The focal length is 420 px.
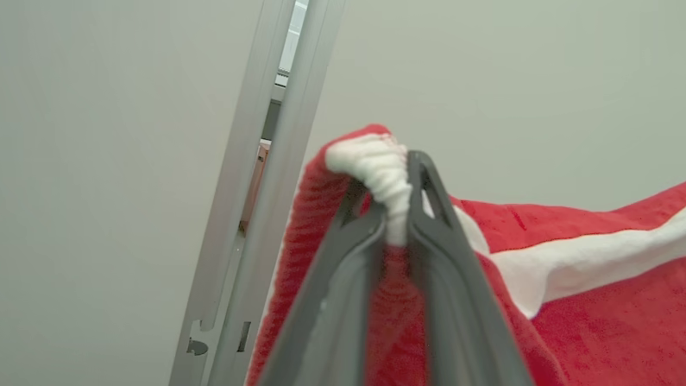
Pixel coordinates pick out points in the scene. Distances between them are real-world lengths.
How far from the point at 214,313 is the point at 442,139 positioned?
337 millimetres

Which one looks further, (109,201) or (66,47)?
(109,201)

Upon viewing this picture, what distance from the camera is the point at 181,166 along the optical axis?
427mm

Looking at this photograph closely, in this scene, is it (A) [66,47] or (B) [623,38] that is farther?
(B) [623,38]

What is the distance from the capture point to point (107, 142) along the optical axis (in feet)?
1.300

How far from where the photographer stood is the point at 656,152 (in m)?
0.751

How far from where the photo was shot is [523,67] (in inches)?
22.41

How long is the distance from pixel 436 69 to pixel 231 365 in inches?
16.55

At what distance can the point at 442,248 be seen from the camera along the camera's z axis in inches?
2.92

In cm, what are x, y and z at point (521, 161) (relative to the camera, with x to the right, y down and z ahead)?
(26.9, -4.6, 61.2)

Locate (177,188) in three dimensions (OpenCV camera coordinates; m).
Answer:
(-0.162, -0.006, 0.431)

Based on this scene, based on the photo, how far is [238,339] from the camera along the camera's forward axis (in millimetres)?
495

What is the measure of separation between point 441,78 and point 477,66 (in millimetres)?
61

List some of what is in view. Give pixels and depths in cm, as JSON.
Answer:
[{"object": "metal post", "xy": [295, 104], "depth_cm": 45.6}, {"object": "garment", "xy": [606, 312], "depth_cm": 19.2}]

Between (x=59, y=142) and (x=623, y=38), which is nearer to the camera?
(x=59, y=142)

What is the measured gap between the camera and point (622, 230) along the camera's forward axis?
0.622ft

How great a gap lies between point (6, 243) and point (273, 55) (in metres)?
0.289

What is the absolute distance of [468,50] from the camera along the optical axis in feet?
1.723
